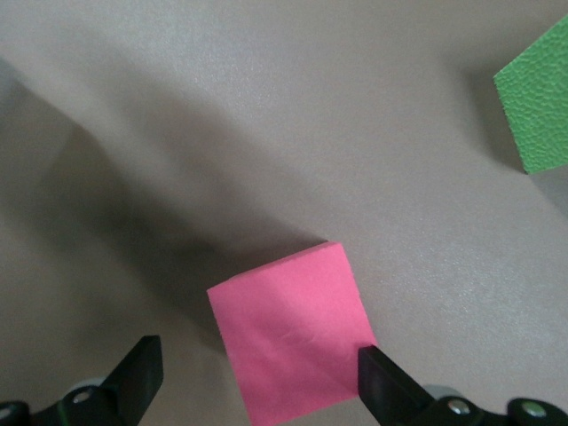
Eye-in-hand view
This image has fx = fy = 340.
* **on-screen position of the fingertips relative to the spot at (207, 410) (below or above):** Above.
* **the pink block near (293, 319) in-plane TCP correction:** Right by 1.4 centimetres, then up by 2.0 centimetres.
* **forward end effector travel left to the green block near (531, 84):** 1.8 centimetres.
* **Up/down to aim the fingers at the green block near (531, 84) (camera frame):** Up.
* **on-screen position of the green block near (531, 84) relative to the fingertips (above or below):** Above.
